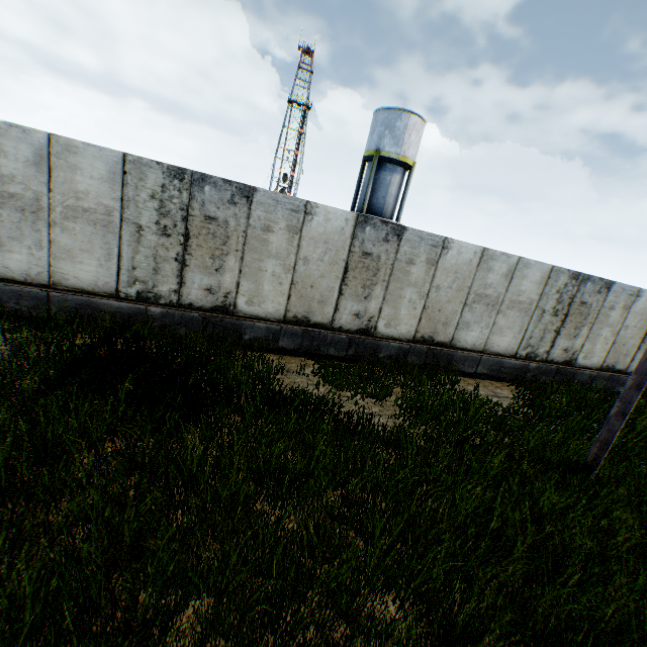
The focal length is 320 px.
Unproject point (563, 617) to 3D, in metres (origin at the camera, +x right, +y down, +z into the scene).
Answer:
(2.20, 2.70, 2.97)

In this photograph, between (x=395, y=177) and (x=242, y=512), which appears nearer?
(x=242, y=512)

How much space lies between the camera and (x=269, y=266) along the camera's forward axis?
7562 millimetres

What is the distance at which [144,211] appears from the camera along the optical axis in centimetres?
665

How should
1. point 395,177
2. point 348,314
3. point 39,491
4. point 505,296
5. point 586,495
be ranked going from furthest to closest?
point 395,177 > point 505,296 > point 348,314 > point 586,495 > point 39,491

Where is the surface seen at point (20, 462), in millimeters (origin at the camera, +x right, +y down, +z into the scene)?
(-3254, 1494, 3477)

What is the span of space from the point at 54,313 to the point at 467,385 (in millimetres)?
10349

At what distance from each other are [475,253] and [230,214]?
6.30 m

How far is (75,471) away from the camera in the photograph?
338 centimetres

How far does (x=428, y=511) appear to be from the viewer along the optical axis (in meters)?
3.84

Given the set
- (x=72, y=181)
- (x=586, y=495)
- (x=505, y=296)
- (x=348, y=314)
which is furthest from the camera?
(x=505, y=296)

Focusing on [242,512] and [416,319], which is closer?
[242,512]

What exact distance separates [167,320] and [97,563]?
17.8 feet

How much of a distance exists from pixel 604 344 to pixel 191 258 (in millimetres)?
12974

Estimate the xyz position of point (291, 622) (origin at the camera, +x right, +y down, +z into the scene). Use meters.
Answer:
(-0.26, 2.49, 2.69)

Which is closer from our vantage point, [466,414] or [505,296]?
[466,414]

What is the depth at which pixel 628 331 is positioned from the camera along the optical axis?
35.6ft

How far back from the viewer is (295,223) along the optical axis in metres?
7.39

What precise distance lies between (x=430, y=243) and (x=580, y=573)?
673 centimetres

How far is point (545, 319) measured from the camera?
32.5 feet

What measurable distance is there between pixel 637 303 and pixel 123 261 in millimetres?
14936

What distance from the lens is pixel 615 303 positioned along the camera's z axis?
33.9ft

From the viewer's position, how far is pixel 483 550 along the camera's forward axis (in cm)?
377
